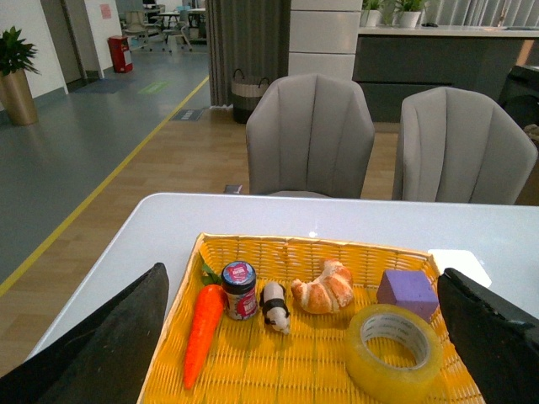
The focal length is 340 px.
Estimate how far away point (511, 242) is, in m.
0.668
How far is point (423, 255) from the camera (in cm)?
53.8
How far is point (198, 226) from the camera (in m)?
0.719
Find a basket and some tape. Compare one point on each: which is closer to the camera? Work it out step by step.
Basket: at (255, 364), depth ≈ 43.4 cm
Tape: at (392, 385), depth ≈ 37.1 cm
Depths: 37.1 < 43.4
Closer to the camera: tape
